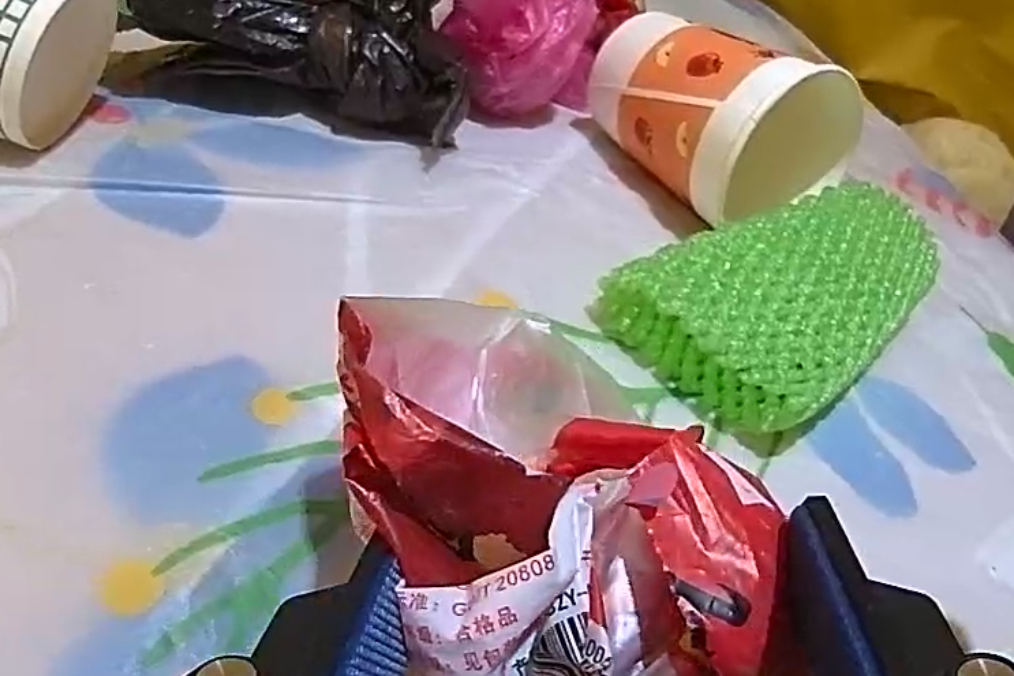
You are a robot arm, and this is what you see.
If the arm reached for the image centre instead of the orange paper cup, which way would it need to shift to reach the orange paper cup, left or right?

right

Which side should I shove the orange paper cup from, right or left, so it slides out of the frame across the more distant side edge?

right

